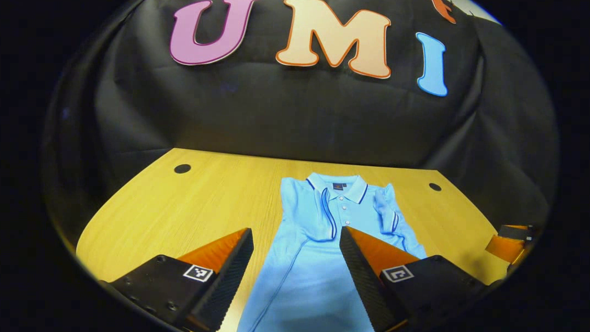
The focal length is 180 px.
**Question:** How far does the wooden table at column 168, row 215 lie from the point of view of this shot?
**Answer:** 10.7in.

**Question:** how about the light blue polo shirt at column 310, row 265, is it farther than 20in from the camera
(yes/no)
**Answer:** No.

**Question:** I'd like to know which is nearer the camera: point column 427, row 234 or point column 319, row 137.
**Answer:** Point column 427, row 234.

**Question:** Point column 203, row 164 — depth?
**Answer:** 18.1in.

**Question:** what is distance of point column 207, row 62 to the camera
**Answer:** 14.0in.

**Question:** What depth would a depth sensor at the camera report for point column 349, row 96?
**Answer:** 17.1in.

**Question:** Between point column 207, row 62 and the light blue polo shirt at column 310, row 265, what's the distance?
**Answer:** 22.5in.

